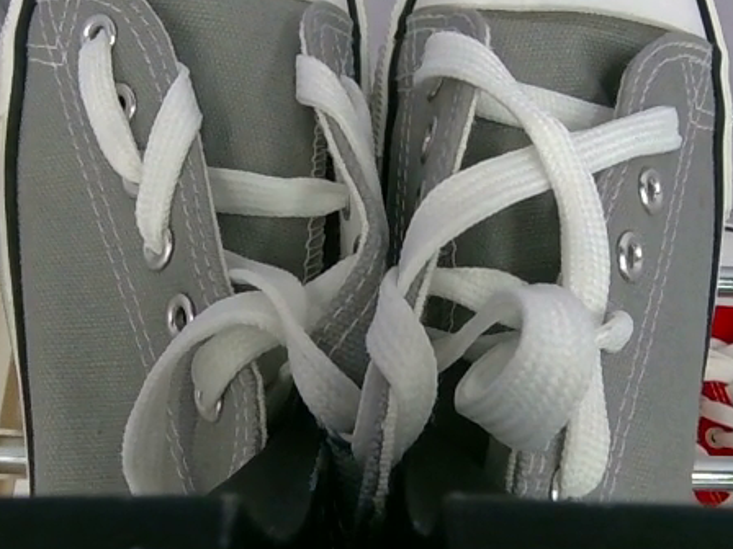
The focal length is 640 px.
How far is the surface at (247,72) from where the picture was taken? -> The surface at (247,72) sits about 14.0 cm away.
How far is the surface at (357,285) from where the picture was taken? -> The surface at (357,285) sits about 11.7 cm away.
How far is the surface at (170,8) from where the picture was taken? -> The surface at (170,8) sits about 13.9 cm away.
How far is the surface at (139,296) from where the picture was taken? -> The surface at (139,296) sits about 12.3 cm away.
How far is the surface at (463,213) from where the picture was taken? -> The surface at (463,213) sits about 10.9 cm away.
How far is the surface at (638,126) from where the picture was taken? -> The surface at (638,126) sits about 12.3 cm away.
